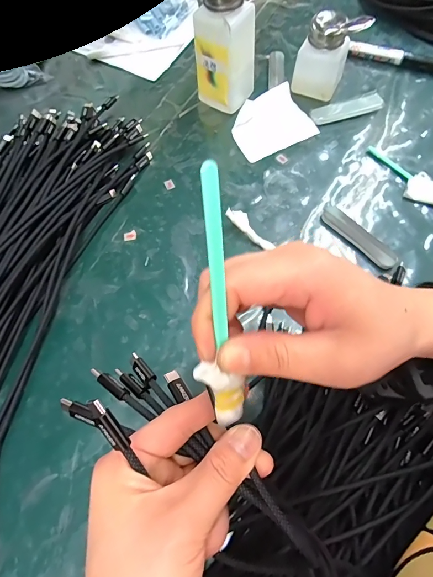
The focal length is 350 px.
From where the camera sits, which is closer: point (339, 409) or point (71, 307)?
point (339, 409)

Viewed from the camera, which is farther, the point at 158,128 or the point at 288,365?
the point at 158,128

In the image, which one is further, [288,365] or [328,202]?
[328,202]

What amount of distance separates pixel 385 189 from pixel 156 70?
332 mm

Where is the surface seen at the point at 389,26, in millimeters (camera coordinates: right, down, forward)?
(243, -369, 469)

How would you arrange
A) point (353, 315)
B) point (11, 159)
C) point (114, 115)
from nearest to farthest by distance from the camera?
point (353, 315)
point (11, 159)
point (114, 115)

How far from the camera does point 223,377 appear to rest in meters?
0.15

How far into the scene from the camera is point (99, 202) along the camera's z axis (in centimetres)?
36.8

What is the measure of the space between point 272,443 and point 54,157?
354mm

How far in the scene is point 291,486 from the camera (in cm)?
24.4

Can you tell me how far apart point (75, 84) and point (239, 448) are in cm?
49.3

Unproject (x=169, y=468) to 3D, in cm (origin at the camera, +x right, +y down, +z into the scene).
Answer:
(-2.3, 8.9, 17.4)

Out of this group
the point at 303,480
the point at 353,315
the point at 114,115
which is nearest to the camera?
the point at 353,315

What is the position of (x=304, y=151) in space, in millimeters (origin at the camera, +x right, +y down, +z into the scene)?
(101, -157, 390)

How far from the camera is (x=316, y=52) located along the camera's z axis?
382 mm

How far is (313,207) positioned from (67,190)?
0.843 feet

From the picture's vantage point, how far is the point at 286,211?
36.2 cm

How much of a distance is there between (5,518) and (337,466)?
25.1 cm

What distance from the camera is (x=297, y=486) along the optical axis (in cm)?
24.3

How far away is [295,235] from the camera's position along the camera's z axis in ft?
1.14

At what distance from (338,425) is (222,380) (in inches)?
5.91

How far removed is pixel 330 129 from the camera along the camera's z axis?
40.1 cm

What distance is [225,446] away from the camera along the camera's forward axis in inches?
6.45
